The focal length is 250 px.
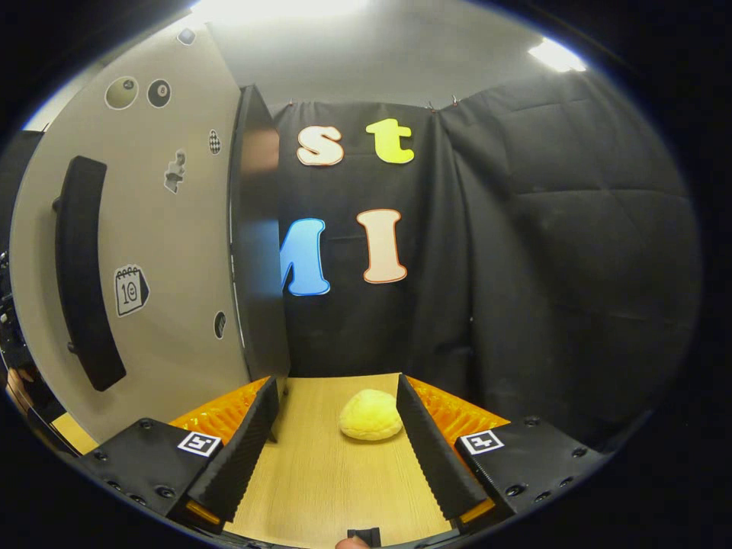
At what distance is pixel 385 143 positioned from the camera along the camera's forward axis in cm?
83.0

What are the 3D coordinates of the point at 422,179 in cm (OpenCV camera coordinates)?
(21.7, -39.9, 83.2)

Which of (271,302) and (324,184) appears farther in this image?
(324,184)

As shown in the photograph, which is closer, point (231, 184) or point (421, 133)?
point (231, 184)

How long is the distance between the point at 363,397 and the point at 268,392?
1.501ft

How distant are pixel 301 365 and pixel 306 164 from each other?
835 millimetres

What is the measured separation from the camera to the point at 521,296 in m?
0.626

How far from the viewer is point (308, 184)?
0.788 m

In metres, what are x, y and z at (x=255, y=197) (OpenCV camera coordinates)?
(-0.208, -0.171, 0.410)

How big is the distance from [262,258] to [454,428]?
0.475 meters

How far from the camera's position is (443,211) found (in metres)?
0.811

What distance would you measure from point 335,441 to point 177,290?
50.3 cm

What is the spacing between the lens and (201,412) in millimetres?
81

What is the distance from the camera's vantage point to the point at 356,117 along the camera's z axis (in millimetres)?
824

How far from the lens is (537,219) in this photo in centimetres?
56.5

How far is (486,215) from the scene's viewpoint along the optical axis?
70.9 cm

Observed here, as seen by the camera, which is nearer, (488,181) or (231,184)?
(231,184)

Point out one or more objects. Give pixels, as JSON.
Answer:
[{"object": "long dark handle", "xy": [85, 274]}, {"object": "pale wood tabletop", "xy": [320, 488]}]
